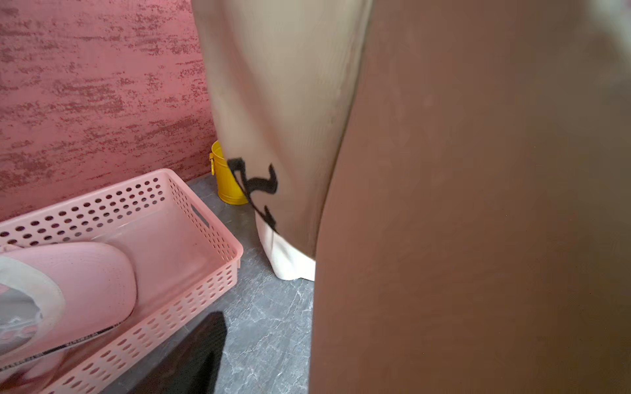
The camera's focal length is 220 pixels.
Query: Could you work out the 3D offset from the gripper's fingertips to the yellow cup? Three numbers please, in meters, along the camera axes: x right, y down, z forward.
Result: (-0.189, -0.086, 0.375)
